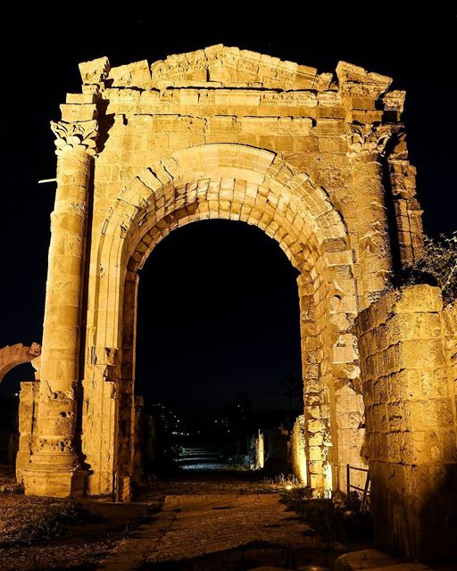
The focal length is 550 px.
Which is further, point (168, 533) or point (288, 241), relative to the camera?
point (288, 241)

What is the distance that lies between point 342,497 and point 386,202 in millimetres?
5410

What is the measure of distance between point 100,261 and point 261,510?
526 cm

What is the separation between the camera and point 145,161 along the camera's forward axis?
10875mm

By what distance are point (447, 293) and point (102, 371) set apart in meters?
6.39

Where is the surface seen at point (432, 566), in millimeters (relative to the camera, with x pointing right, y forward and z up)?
(1470, 3951, -2030)

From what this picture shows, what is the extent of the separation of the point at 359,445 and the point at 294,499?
4.70ft

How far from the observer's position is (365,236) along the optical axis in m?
10.2

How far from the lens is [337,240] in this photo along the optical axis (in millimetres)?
10422

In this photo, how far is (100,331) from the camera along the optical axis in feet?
32.8

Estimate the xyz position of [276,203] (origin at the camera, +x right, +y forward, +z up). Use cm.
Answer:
(104, 1194, 178)

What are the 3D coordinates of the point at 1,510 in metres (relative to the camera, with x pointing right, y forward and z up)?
(-3.20, 7.73, -3.18)

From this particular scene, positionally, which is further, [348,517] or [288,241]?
[288,241]

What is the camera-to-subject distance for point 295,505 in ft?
28.2

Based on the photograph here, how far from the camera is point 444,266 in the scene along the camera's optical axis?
309 inches

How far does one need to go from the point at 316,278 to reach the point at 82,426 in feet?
18.8

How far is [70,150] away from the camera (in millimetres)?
10570

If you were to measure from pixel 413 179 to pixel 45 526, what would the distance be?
29.9 ft

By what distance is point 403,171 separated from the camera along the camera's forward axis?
1128 cm

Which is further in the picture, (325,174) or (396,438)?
(325,174)

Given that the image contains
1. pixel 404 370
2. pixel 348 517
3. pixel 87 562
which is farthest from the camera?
pixel 348 517

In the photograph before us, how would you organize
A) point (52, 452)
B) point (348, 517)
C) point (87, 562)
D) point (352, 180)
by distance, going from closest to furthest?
point (87, 562) → point (348, 517) → point (52, 452) → point (352, 180)

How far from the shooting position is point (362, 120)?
11.0 metres
